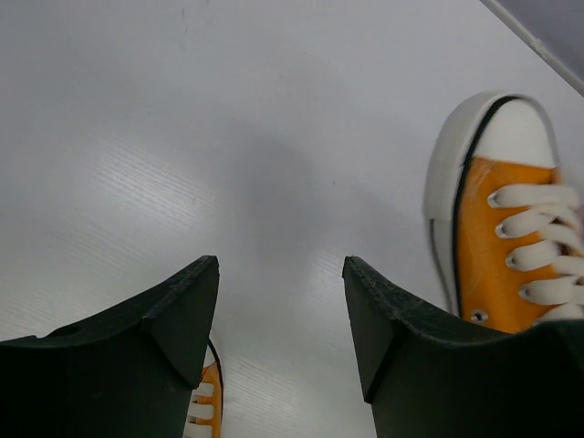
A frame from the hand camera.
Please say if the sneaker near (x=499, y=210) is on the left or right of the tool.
Right.
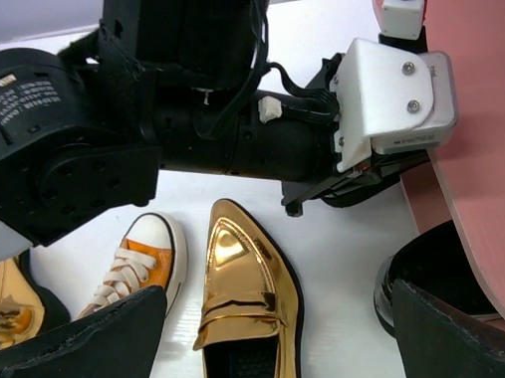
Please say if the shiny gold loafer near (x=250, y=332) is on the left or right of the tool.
Left.
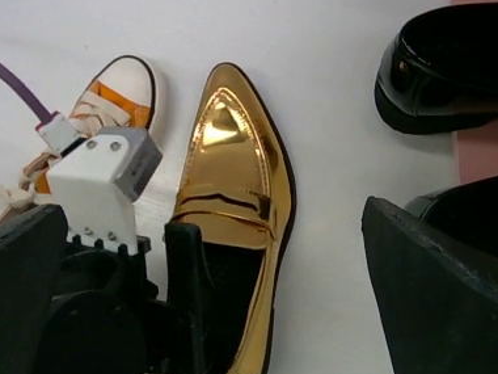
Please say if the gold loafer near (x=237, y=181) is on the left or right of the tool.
Right.
